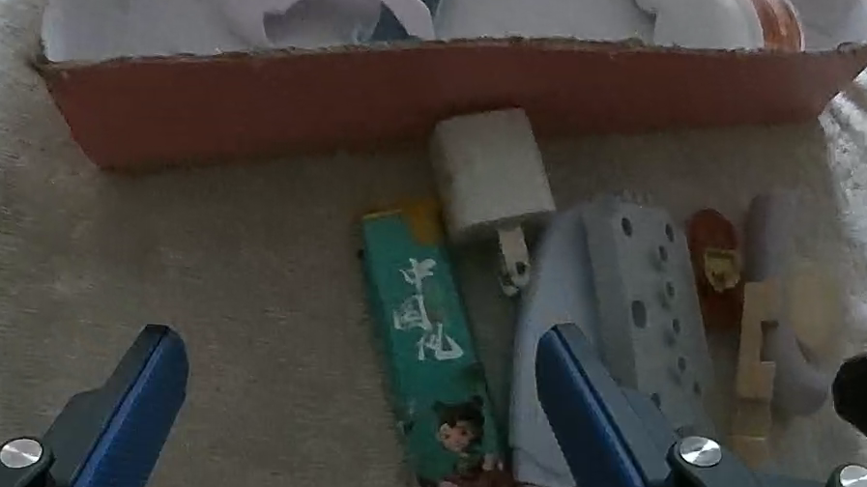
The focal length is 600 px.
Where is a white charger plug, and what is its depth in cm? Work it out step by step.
Pixel: (488, 175)
Opposite edges: (474, 114), (519, 294)
Size in pixels = √((519 - 474)² + (294 - 114)²) = 186 px
Physical size ≈ 4.6 cm
Depth = focal length · physical size / size in pixels = 600 · 4.6 / 186 = 14.8 cm
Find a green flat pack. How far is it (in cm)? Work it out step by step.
Pixel: (431, 339)
Opposite edges: (386, 369), (474, 344)
Size in pixels = √((474 - 386)² + (369 - 344)²) = 91 px
Physical size ≈ 2.2 cm
Depth = focal length · physical size / size in pixels = 600 · 2.2 / 91 = 14.5 cm
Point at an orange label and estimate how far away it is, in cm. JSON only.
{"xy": [778, 20], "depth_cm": 15.9}
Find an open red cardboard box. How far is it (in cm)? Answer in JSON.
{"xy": [460, 99], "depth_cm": 14.4}
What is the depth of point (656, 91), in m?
0.153
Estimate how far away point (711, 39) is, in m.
0.161
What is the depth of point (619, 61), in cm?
13.5
